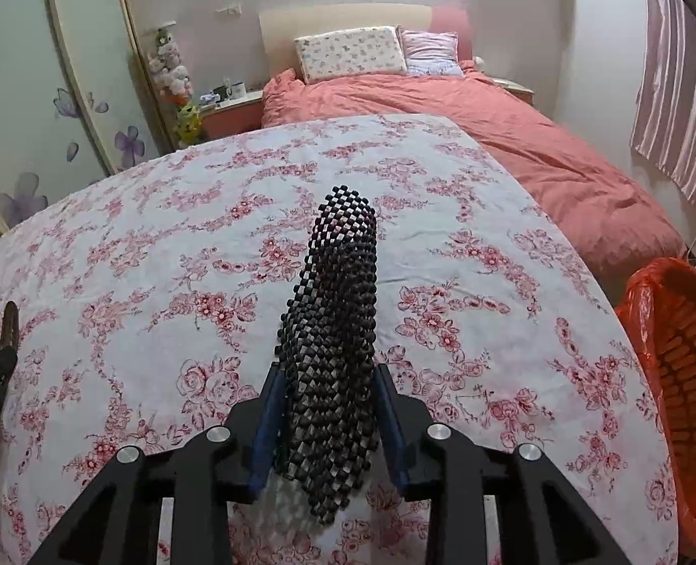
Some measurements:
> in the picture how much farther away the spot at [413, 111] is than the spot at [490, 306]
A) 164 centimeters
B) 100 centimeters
B) 100 centimeters
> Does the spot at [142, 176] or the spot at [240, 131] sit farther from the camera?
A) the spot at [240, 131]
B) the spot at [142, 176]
A) the spot at [240, 131]
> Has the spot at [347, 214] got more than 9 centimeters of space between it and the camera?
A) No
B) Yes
B) Yes
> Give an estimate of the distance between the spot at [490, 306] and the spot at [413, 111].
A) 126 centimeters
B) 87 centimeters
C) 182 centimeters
A) 126 centimeters
